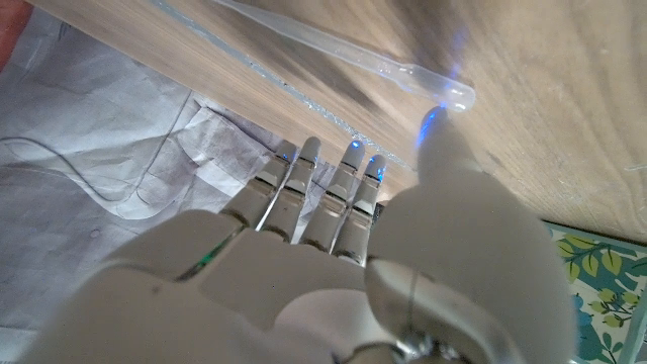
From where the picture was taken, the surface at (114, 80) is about 34.4 centimeters away.
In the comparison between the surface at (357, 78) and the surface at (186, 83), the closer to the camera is the surface at (357, 78).
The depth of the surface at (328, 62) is 14.8 centimeters.
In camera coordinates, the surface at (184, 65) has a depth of 27.1 centimeters.
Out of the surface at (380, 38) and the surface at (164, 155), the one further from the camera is the surface at (164, 155).
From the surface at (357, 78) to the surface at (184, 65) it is 23.7 centimeters.
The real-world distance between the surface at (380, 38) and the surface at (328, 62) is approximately 4.6 centimeters.
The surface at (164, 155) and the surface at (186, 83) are 11.9 centimeters apart.
